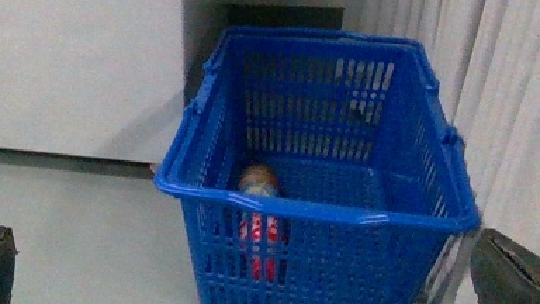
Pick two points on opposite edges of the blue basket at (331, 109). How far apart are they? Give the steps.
Real span ≈ 32.5 cm
Opposite edges: (168, 152), (474, 204)
Span in the image = √((474 - 168)² + (204 - 152)²) = 310 px
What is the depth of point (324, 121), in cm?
94.3
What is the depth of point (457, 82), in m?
0.644
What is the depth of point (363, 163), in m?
0.961
